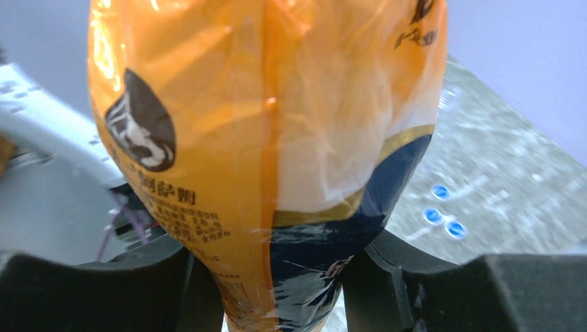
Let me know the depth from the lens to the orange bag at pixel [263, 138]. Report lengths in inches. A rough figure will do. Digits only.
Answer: 2
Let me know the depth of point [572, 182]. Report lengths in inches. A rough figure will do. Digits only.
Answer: 21
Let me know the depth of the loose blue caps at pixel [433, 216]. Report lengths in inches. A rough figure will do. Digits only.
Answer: 21
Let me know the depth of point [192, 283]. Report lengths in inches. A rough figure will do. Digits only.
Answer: 3
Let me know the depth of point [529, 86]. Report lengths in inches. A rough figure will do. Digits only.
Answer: 24
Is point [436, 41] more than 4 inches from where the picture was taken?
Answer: no
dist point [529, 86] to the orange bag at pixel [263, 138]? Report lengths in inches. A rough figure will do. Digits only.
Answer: 29
